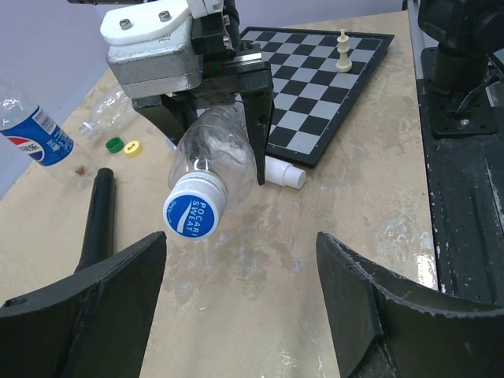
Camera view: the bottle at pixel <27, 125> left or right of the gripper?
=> left
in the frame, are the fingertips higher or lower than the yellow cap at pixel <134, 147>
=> lower
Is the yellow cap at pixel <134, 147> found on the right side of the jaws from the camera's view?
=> no
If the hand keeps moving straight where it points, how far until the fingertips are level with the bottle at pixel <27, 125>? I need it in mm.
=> 266
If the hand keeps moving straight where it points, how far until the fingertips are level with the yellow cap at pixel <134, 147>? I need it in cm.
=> 33.3
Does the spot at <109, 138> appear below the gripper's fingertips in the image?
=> no
